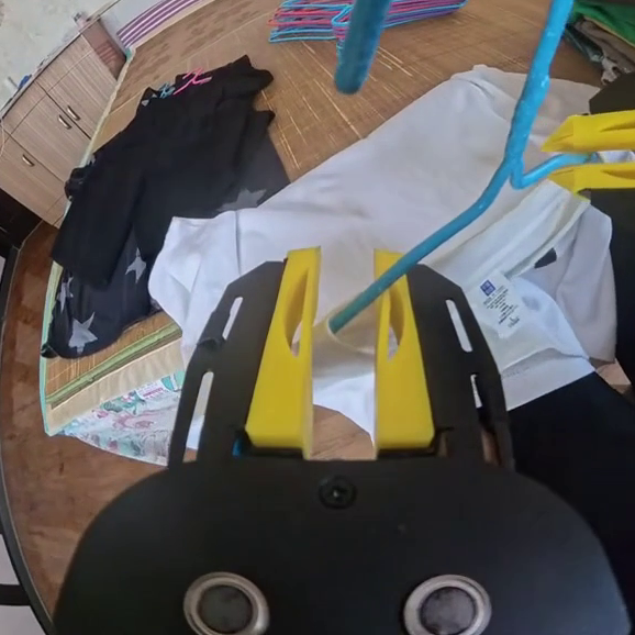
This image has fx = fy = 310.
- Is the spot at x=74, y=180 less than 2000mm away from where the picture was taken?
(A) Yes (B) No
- A
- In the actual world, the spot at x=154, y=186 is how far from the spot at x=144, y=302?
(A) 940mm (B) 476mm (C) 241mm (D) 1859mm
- C
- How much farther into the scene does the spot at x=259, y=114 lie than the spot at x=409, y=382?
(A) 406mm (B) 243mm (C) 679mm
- A
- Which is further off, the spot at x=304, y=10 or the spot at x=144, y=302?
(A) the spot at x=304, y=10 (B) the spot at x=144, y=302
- A
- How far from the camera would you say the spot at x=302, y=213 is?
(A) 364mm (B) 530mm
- A
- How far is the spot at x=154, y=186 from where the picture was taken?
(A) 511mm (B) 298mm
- A
